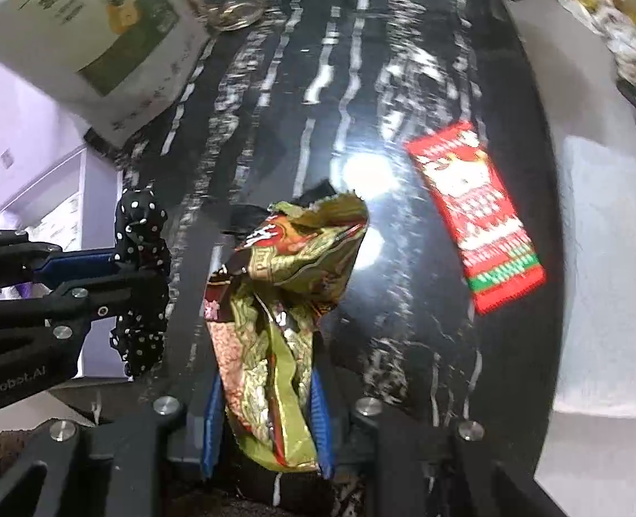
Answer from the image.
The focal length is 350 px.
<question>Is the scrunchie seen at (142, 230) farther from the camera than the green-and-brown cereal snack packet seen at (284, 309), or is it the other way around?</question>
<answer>The scrunchie</answer>
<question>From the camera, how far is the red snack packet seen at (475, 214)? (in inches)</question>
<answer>About 9.3 in</answer>
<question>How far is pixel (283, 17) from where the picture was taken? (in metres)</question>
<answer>About 0.356 m</answer>
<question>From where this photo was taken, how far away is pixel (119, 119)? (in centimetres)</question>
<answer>About 31.6 cm</answer>
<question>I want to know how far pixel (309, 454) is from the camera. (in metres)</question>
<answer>About 0.091 m</answer>
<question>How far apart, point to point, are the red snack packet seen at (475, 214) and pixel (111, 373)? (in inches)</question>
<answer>About 12.4 in</answer>
